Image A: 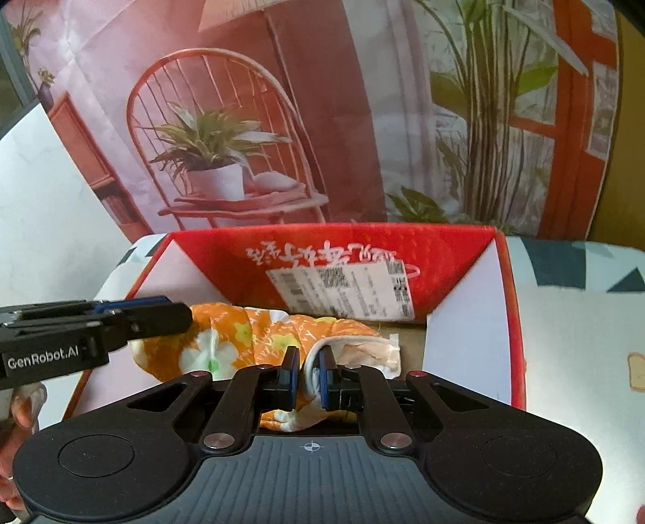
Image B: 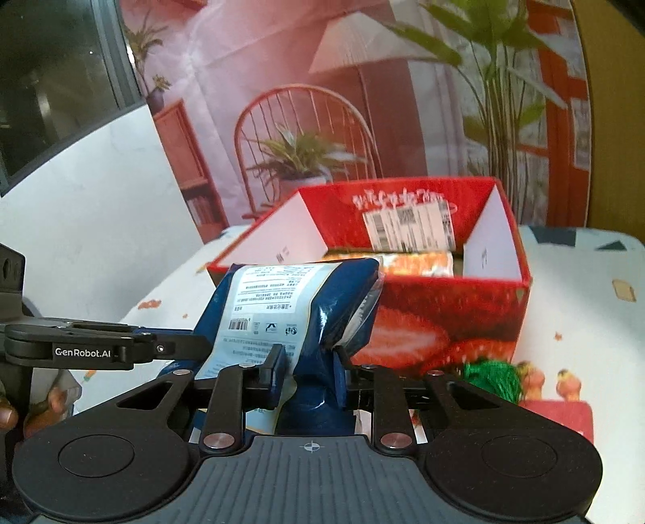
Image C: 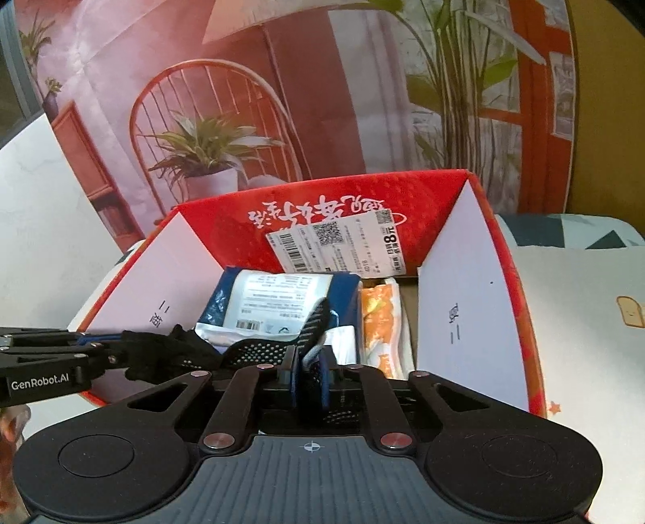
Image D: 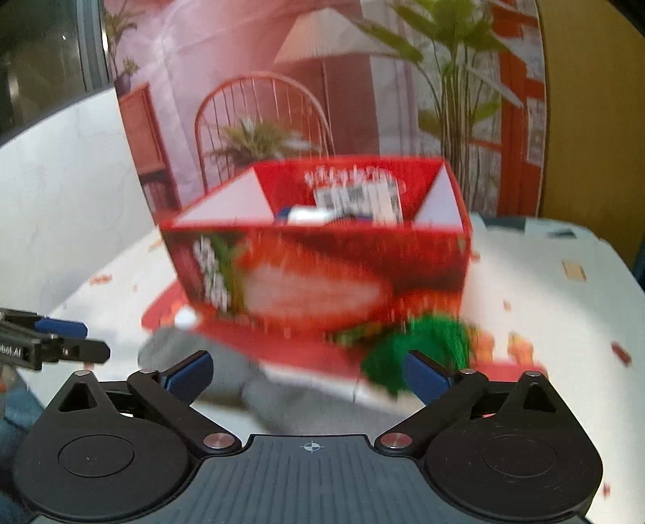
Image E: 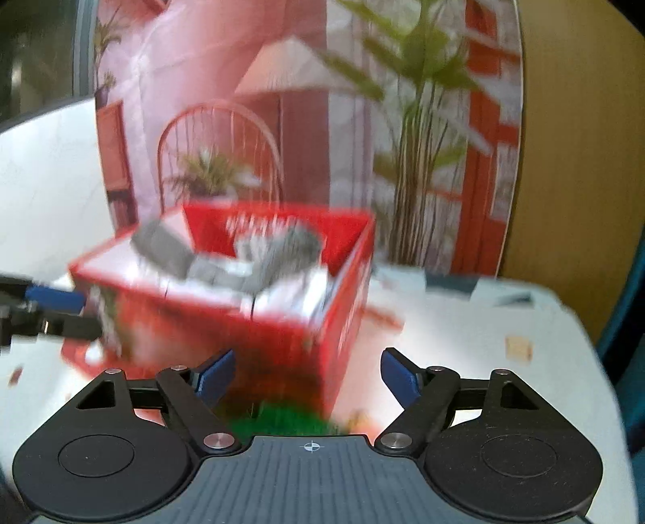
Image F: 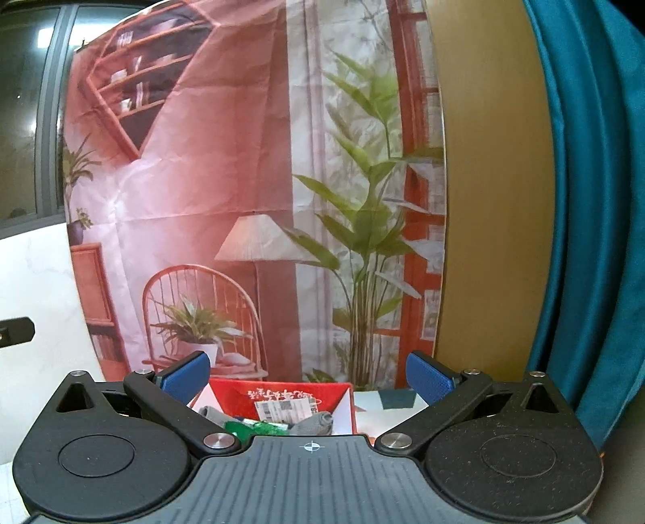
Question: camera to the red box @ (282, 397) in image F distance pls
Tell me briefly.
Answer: It's about 0.602 m away.

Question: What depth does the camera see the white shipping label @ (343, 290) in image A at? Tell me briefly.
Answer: Approximately 0.278 m.

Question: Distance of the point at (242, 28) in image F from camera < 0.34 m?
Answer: nope

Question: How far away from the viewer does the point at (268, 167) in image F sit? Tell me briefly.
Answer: Depth: 0.732 m.

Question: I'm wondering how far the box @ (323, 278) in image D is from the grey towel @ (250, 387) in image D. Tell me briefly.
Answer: About 0.114 m.

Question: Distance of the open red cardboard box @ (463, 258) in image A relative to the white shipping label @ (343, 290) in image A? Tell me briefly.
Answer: Estimated: 0.114 m.

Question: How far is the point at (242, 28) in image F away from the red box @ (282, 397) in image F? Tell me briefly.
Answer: approx 0.973 m

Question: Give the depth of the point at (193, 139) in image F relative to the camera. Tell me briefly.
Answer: Approximately 0.725 m.

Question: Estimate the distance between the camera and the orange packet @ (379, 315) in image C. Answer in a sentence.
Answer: The orange packet @ (379, 315) in image C sits about 0.264 m away.

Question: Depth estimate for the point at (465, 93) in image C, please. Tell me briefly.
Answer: Somewhere near 0.359 m.

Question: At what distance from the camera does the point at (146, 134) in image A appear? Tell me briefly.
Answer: Around 0.533 m.

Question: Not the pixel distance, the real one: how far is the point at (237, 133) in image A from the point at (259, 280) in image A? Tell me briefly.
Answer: 0.334 m or so.

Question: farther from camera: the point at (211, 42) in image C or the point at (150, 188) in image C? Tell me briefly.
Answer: The point at (150, 188) in image C sits farther back.

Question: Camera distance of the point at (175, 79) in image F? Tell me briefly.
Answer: 0.671 m or so.

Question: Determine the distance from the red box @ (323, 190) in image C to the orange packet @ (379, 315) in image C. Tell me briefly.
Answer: roughly 0.123 m

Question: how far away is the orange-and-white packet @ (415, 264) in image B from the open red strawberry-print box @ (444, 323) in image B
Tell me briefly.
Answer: roughly 0.159 m

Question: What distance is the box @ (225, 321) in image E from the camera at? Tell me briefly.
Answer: About 0.201 m from the camera.

